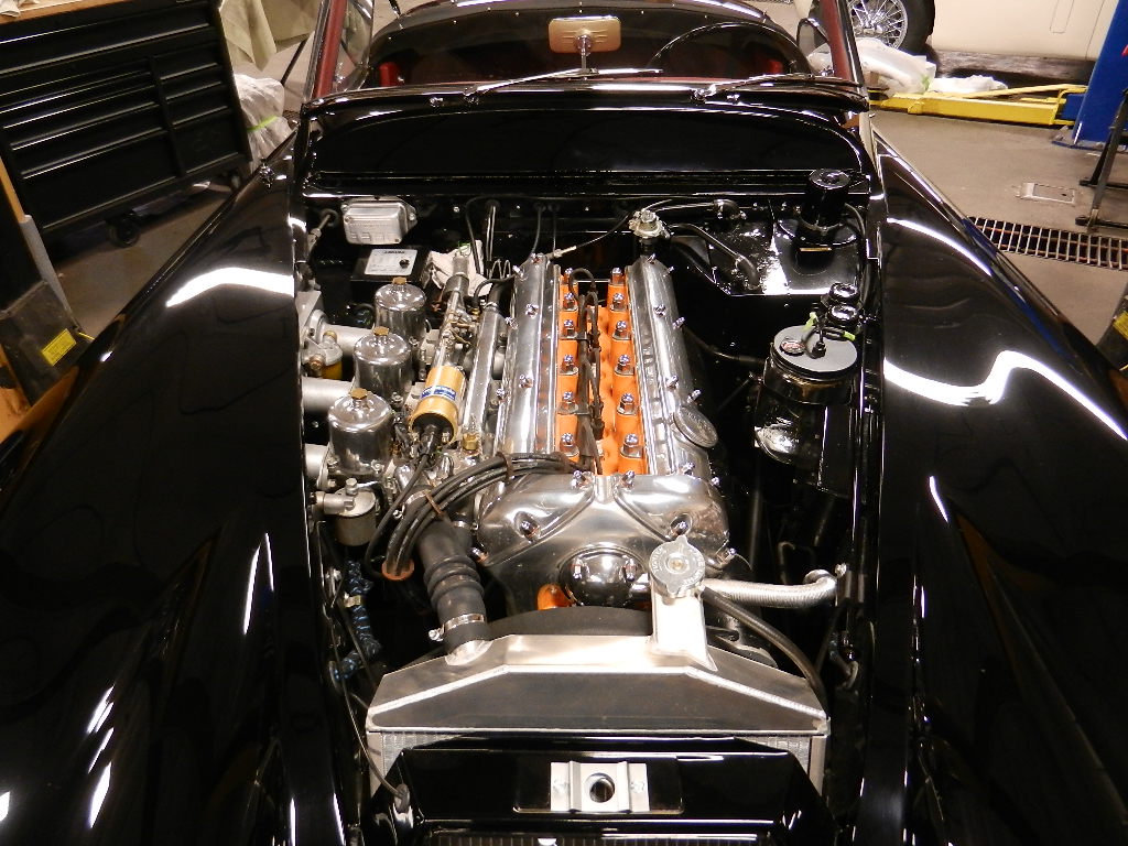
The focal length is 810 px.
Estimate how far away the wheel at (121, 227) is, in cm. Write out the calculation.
Edge pixels: (125, 212), (125, 248)
Actual size ~ 15.1 cm
Size in the image = 248 - 212 = 36 px
Depth = focal length * actual size / size in the image = 810 * 15.1 / 36 = 339.8 cm
